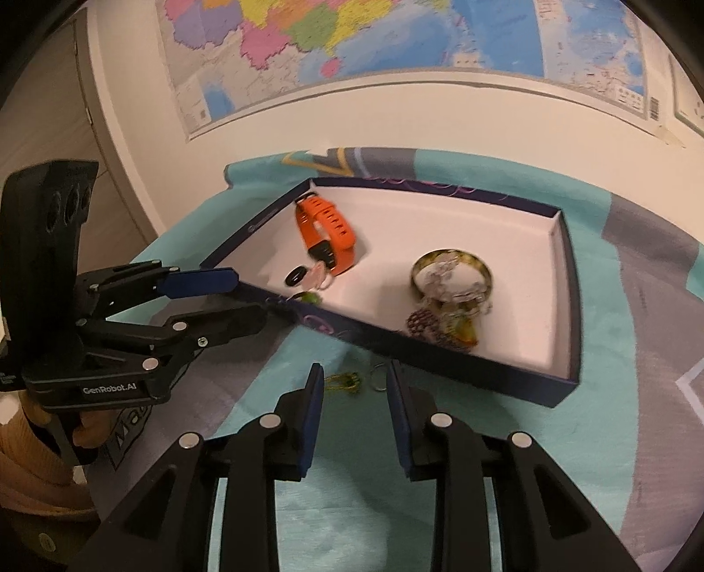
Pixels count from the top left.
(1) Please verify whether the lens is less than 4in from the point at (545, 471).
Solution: yes
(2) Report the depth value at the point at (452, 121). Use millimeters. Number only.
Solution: 257
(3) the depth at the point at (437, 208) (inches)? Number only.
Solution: 10.3
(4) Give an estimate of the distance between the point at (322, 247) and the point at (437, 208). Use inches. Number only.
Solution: 5.1
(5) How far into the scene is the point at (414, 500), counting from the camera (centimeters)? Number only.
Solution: 10.3
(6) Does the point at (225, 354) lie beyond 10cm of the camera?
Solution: yes
